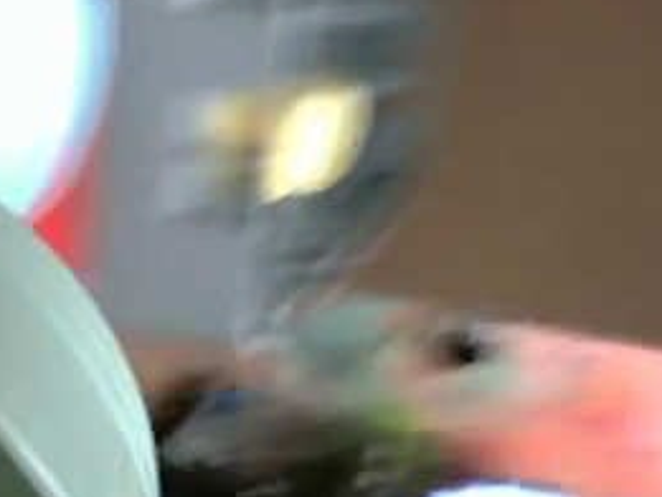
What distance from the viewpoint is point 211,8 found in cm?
36.0

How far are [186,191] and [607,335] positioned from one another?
2.358 ft

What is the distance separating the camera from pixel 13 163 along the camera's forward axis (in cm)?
27.4

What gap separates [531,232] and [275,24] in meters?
0.67

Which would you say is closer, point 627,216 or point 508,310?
point 627,216

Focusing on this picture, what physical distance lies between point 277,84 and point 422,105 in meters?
0.45

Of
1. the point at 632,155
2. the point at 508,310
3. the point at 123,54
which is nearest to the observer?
the point at 123,54

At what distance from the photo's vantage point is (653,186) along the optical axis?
93.5 centimetres

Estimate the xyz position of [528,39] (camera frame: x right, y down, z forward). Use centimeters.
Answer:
(19.8, -21.6, 92.0)

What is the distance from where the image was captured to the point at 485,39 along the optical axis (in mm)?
929

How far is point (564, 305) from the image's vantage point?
99.3cm

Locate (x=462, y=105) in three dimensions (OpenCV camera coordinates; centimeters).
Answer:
(13.8, -15.6, 95.4)

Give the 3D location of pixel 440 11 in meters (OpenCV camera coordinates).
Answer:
(0.095, -0.218, 0.804)

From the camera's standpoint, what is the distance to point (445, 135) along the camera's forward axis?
0.97m

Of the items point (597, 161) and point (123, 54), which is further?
point (597, 161)

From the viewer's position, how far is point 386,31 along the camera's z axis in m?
0.65

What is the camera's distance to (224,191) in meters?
0.38

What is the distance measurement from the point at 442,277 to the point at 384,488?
1.763ft

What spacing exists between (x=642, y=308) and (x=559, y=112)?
0.23m

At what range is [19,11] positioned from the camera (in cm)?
27.5

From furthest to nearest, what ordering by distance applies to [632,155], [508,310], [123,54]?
1. [508,310]
2. [632,155]
3. [123,54]

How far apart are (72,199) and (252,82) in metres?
0.10

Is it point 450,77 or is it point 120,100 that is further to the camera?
point 450,77
